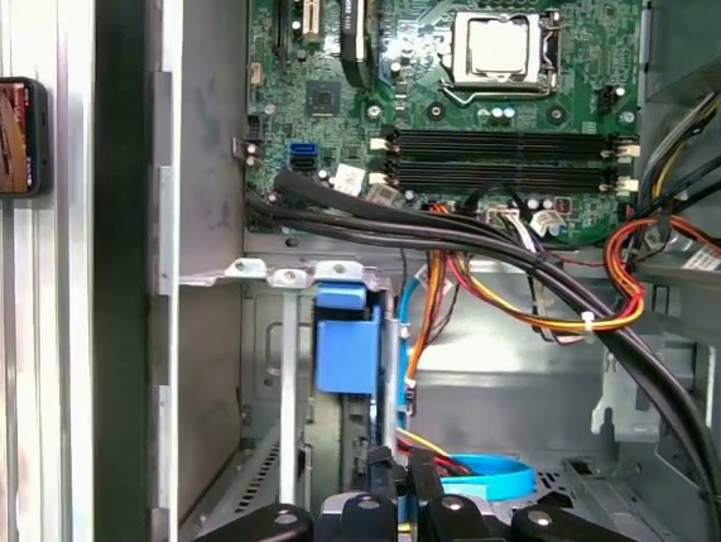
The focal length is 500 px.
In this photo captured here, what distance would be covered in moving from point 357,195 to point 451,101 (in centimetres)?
10.9

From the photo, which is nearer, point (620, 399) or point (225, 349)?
point (620, 399)

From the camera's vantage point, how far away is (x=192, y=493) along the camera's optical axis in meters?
0.24

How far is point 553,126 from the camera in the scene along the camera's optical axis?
1.007 feet

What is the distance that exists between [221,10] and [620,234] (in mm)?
258

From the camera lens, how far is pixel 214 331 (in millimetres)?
284

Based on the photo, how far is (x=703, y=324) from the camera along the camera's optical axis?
0.23 metres

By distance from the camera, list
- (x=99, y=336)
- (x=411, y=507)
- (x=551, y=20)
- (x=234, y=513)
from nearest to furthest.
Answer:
(x=411, y=507)
(x=99, y=336)
(x=234, y=513)
(x=551, y=20)

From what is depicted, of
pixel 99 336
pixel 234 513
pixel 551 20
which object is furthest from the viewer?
pixel 551 20

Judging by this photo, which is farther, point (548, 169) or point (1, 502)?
point (1, 502)

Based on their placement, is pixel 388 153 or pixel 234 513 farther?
pixel 388 153

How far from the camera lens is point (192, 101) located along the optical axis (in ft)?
0.80

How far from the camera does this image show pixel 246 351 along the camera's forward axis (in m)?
0.34

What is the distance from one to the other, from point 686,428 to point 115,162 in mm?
246

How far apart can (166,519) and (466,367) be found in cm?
21.1

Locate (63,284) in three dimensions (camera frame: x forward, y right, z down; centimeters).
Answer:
(35.1, -20.8, 1.0)

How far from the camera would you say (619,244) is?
0.28 meters

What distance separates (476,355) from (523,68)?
0.18 metres

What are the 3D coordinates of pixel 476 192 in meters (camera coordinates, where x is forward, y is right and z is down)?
(0.288, 0.067, -0.045)

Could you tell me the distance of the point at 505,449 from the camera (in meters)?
0.33

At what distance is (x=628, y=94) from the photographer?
11.96 inches

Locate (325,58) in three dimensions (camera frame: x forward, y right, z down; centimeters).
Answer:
(31.4, -2.2, -13.4)

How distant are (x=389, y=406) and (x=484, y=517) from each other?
83 mm
